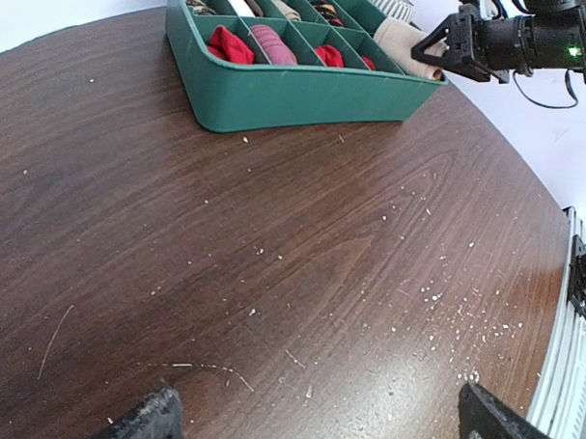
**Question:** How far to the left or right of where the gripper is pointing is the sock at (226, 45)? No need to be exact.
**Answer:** left: 85 millimeters

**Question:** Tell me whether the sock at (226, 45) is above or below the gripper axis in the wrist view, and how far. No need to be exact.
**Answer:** up: 140 millimeters

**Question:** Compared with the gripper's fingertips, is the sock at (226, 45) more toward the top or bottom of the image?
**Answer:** top

